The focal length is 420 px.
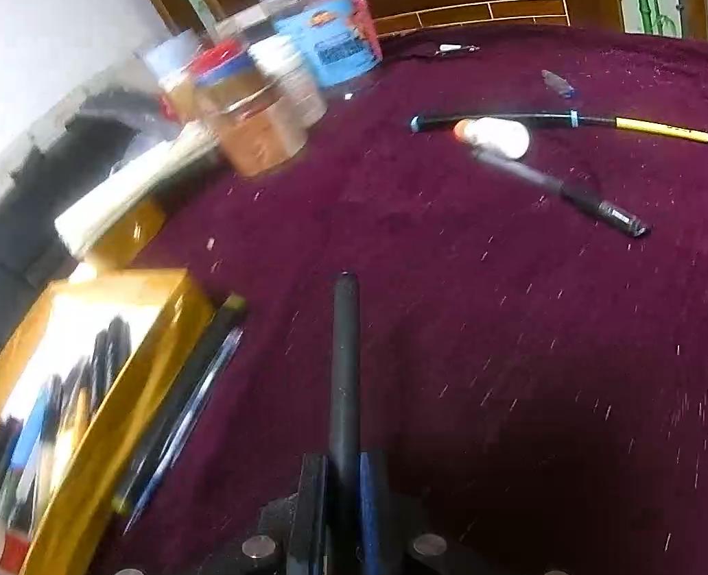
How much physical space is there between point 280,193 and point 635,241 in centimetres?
27.9

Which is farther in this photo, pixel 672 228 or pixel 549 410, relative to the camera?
pixel 672 228

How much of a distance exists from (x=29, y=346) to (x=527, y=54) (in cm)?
64.3

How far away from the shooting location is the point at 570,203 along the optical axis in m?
0.237

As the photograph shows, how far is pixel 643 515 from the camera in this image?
0.111 metres

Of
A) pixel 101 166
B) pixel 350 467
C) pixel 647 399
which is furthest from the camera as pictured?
pixel 101 166

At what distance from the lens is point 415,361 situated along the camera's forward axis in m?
0.196

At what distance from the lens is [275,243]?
30.9cm

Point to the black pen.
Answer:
[345, 375]

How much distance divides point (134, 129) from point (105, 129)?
0.382ft

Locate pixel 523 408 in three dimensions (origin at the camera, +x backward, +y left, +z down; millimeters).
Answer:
(-161, -71, 49)

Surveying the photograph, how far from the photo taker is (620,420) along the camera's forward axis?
0.141 meters

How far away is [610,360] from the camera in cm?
16.0

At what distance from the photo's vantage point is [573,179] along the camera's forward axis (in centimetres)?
25.1

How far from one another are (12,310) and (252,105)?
1058mm

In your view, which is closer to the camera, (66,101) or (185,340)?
(185,340)

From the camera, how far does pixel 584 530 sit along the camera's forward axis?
0.117m

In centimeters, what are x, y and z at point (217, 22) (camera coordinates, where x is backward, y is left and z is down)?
(-127.6, 47.8, -100.5)
